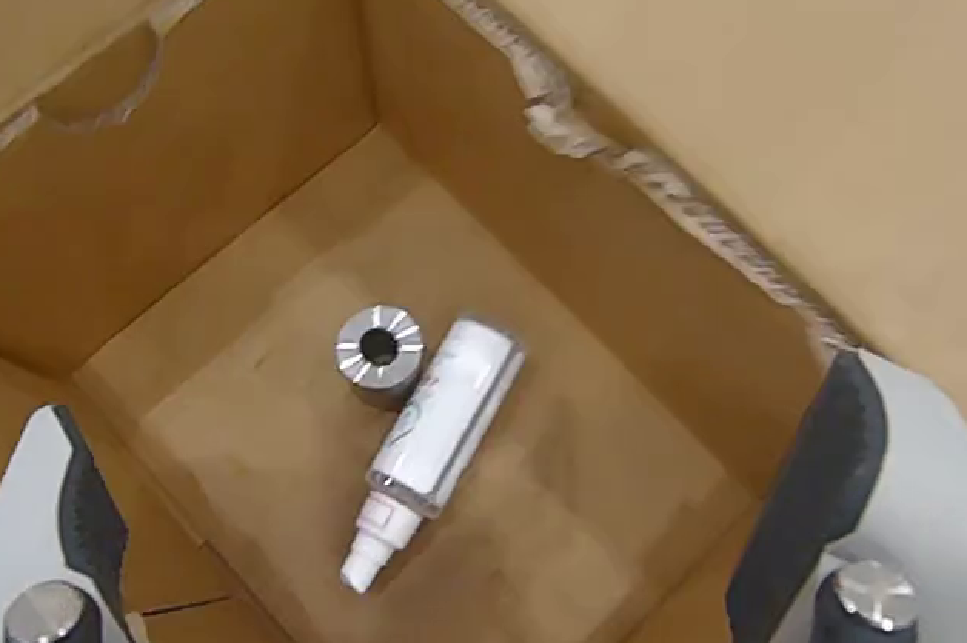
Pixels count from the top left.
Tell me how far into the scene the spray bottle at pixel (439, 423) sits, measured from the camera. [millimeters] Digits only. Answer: 336
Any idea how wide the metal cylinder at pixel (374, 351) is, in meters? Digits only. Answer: 0.039
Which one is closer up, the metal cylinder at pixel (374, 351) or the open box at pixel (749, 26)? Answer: open box
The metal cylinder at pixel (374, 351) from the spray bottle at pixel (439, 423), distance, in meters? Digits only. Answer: 0.045
